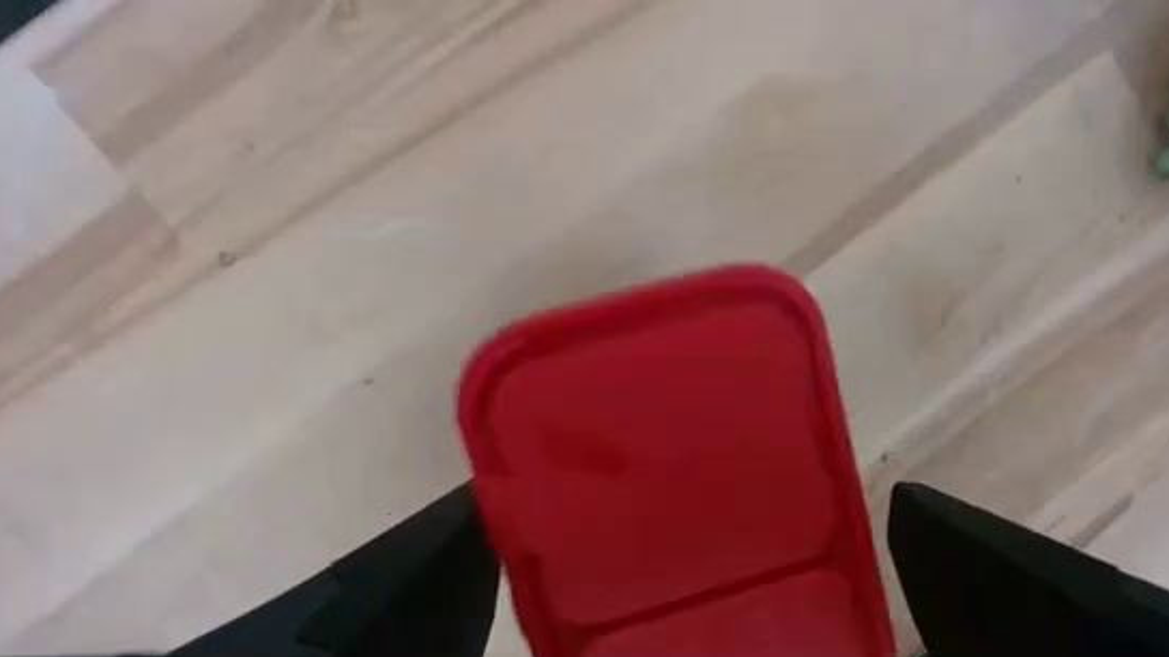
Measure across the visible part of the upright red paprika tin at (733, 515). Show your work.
Physical size ≈ 4.5 cm
Opposite edges: (503, 570), (861, 486)
Size in pixels = √((861 − 503)² + (570 − 486)²) = 368 px
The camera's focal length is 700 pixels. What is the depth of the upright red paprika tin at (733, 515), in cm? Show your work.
Depth = focal length × physical size ÷ size in pixels = 700 × 4.5 ÷ 368 = 8.6 cm
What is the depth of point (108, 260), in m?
0.149
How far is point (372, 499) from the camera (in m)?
0.162
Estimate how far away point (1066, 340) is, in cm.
17.8
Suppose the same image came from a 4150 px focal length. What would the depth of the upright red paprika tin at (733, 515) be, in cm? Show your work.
Depth = focal length × physical size ÷ size in pixels = 4150 × 4.5 ÷ 368 = 50.7 cm
